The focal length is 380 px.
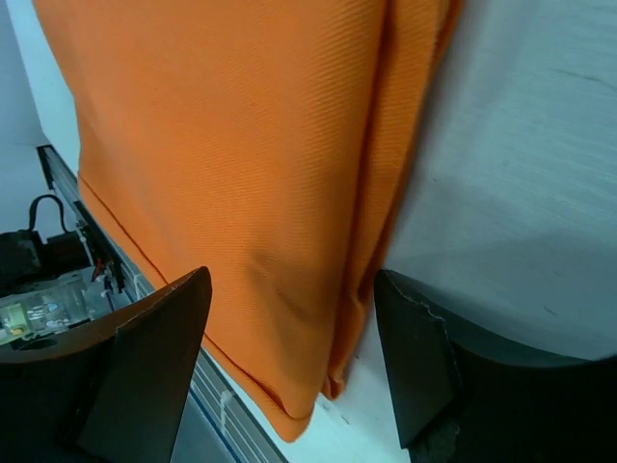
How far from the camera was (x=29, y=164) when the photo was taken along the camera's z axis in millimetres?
765

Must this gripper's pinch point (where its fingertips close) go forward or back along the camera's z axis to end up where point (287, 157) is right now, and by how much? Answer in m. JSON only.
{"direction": "back", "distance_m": 0.029}

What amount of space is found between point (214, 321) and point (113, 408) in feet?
0.416

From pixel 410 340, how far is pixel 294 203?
0.056m

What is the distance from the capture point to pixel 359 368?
177mm

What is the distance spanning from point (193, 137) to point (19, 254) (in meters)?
0.499

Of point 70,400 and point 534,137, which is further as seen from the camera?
point 534,137

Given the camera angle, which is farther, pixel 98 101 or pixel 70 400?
pixel 98 101

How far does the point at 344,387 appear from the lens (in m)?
0.190

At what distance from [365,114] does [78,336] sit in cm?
9.0

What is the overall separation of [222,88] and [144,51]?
0.207ft

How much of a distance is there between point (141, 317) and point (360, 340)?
10.4cm

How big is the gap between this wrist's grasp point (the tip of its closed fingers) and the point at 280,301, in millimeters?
12

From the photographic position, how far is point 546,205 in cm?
9.5

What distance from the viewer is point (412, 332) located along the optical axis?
10.0cm

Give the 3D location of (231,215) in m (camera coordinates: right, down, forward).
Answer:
(-0.032, -0.009, 0.159)

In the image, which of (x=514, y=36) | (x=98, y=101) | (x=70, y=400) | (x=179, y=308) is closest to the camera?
(x=70, y=400)

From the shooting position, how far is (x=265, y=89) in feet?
0.396

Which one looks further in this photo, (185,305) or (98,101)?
(98,101)

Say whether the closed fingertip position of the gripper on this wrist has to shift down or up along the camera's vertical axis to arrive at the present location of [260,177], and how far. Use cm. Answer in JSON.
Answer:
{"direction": "up", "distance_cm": 3.8}

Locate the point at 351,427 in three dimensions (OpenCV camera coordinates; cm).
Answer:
(2.2, 10.0, 19.8)

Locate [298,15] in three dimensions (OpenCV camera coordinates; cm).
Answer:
(-0.3, -5.9, 10.0)

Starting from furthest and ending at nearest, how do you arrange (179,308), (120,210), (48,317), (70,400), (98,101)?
(48,317) > (120,210) > (98,101) > (179,308) > (70,400)

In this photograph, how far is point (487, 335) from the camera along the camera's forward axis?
84mm

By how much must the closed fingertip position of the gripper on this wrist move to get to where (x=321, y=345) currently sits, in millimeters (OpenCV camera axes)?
(11, 27, 2)

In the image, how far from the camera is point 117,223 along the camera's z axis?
303mm

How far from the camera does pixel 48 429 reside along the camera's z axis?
0.198 feet
